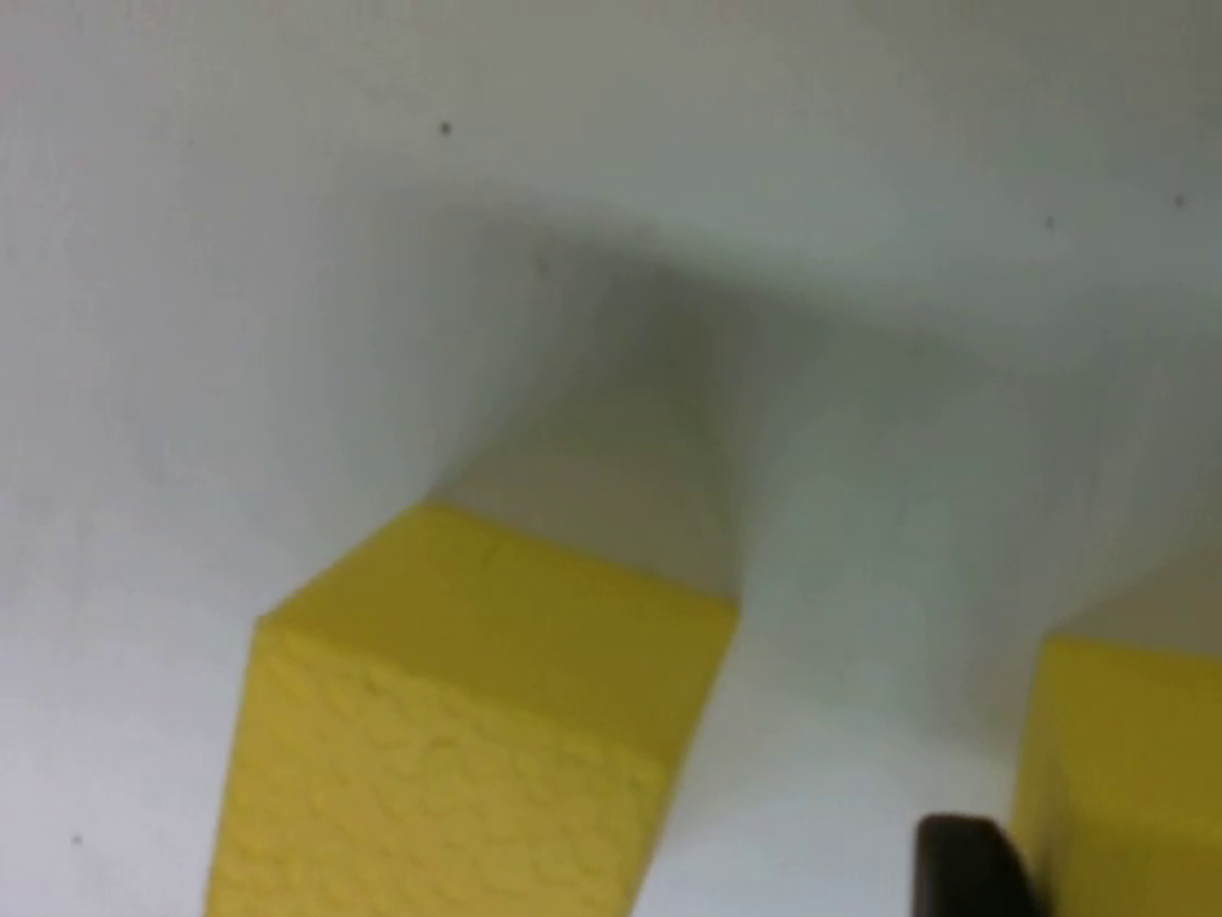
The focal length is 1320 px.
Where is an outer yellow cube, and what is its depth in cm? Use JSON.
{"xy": [475, 698], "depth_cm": 10.3}
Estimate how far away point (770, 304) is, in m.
0.131
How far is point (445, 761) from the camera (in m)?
0.104
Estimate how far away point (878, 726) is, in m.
0.144
